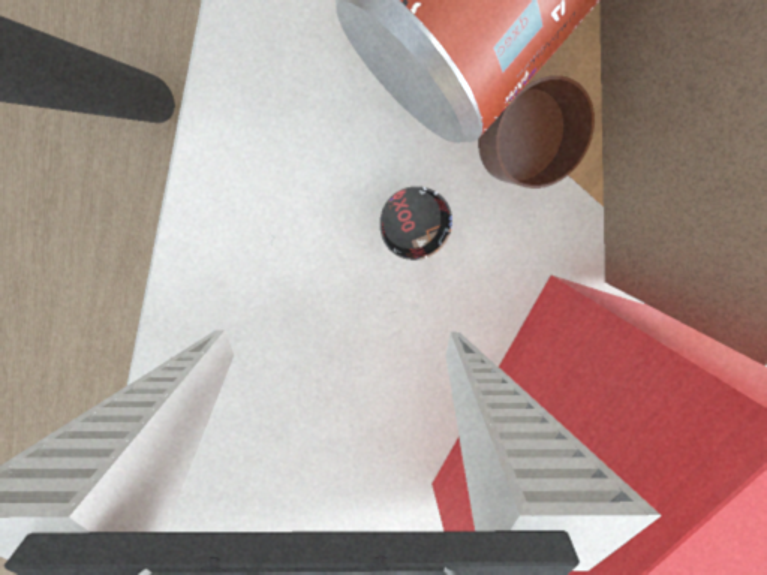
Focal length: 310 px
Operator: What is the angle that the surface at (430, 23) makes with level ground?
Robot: Approximately 7 deg.
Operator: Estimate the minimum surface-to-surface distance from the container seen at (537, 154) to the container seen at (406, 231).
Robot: Approximately 26 mm.
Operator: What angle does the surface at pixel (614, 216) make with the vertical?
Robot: Approximately 0 deg.
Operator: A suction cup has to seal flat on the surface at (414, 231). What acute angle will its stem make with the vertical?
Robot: Approximately 0 deg.
